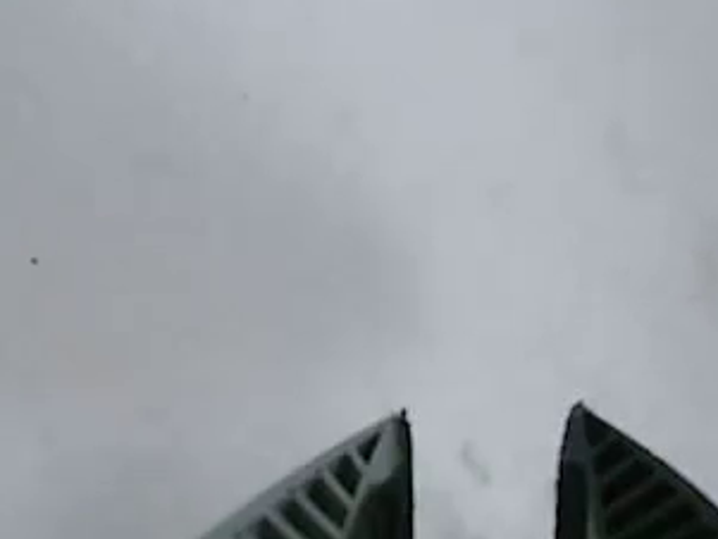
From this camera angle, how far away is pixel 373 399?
0.169 meters

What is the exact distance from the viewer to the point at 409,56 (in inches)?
6.63

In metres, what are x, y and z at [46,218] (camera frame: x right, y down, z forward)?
(-0.047, -0.008, 0.170)

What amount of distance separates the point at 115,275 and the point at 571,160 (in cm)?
7.3

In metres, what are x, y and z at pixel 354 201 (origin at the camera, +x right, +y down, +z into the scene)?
(-0.001, -0.011, 0.169)

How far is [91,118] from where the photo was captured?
0.169m

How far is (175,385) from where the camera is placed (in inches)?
6.70

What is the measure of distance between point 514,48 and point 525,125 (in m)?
0.012

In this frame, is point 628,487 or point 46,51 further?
point 46,51

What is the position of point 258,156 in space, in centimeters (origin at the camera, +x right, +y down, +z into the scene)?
(-1.5, -1.8, 16.9)

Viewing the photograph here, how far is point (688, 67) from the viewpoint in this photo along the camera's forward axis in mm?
168

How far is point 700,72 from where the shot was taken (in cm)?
16.8

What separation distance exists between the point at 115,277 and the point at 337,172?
1.47 inches

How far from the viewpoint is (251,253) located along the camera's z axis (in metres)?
0.169

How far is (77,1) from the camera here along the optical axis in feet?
0.555

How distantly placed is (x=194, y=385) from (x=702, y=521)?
0.088m

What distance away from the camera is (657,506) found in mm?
107

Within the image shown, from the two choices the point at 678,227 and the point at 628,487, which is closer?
the point at 628,487

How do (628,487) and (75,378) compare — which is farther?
(75,378)

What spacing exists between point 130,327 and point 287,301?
0.024 meters

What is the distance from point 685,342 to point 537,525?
3.7cm
